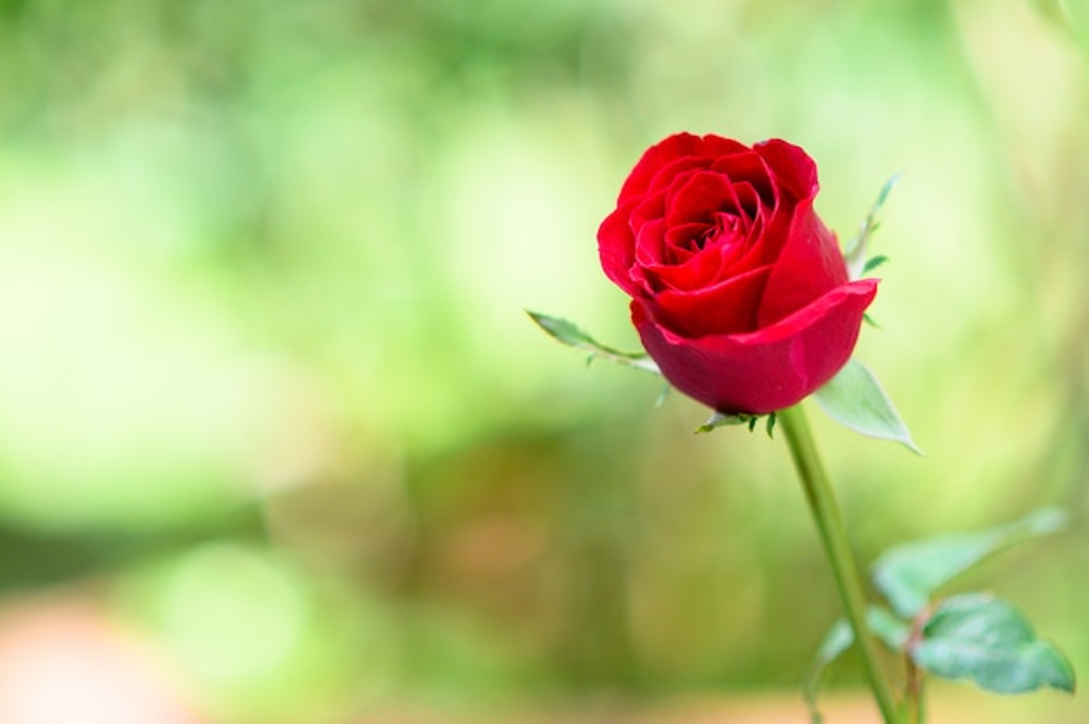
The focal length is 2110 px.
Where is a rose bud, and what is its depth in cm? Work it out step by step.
Pixel: (733, 274)
Edge pixels: (663, 141), (802, 395)
Size in the image = √((802 - 663)² + (395 - 141)²) = 290 px
True size ≈ 5.4 cm
Distance = focal length × true size / size in the image = 2110 × 5.4 / 290 = 39.3 cm
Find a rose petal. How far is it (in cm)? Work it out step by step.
Pixel: (761, 354)
Edge pixels: (663, 373), (856, 335)
Size in the image = √((856 - 663)² + (373 - 335)²) = 197 px
True size ≈ 3.7 cm
Distance = focal length × true size / size in the image = 2110 × 3.7 / 197 = 39.6 cm
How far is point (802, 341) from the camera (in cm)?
39.0
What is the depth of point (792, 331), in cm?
38.4
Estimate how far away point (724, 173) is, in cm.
41.2
